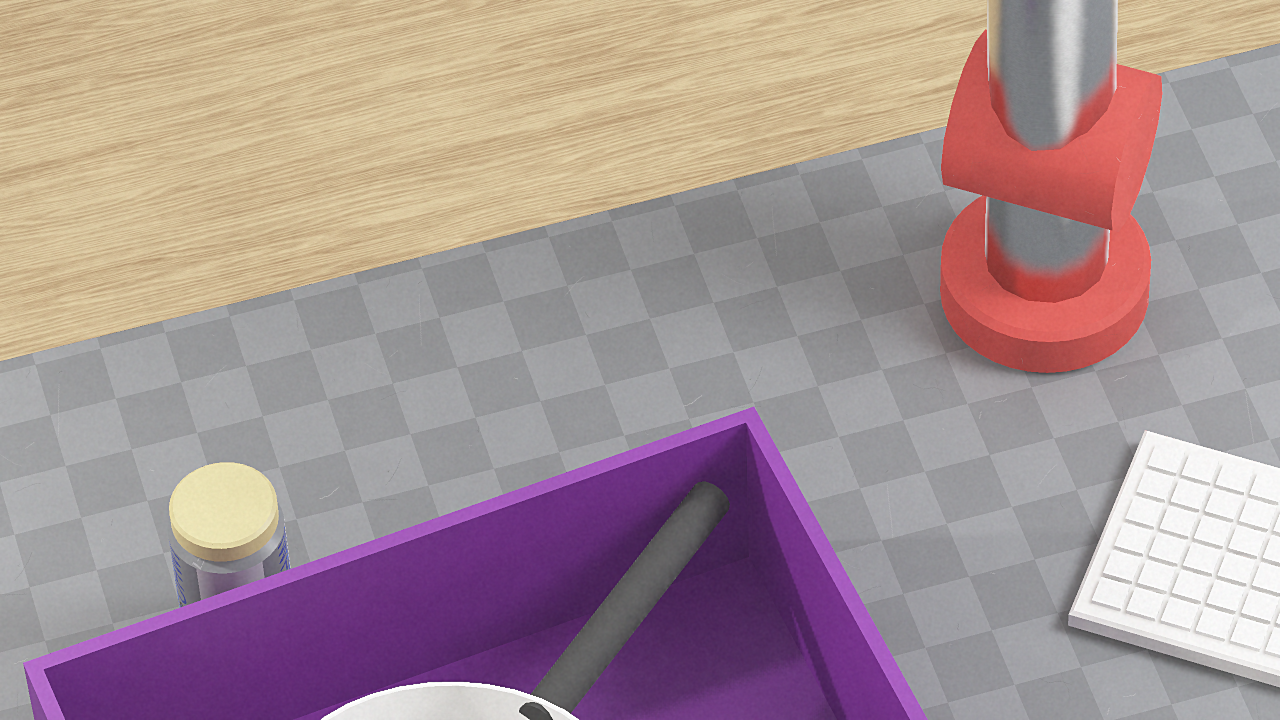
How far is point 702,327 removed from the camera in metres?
3.060

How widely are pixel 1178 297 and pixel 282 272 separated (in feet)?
3.661

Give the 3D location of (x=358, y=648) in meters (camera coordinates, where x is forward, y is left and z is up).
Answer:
(2.877, 0.146, -0.150)

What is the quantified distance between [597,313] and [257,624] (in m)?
0.337

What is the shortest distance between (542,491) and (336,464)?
0.202 meters

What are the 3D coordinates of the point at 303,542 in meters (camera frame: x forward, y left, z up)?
(2.976, 0.180, -0.098)

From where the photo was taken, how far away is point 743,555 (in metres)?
2.955

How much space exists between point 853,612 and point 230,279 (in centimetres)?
131.6

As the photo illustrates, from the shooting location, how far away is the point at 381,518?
298.4 centimetres

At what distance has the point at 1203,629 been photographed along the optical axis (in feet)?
9.525

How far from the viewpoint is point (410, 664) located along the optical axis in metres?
2.906

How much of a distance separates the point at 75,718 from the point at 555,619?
0.269 metres

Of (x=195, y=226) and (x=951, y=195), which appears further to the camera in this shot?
(x=195, y=226)

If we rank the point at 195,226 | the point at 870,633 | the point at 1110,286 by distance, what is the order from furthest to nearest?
the point at 195,226, the point at 1110,286, the point at 870,633

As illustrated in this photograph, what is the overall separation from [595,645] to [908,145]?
18.08 inches

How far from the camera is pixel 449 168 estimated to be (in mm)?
4088

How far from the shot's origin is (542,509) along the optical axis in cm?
285.1

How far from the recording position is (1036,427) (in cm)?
301.0

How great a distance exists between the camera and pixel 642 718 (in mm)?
2895

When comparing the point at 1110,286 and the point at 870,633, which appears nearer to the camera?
the point at 870,633

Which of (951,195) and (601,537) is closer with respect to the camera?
(601,537)

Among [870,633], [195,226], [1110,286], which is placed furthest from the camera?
[195,226]

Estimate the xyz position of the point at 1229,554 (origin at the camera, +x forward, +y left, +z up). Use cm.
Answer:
(293.3, -31.2, -10.3)
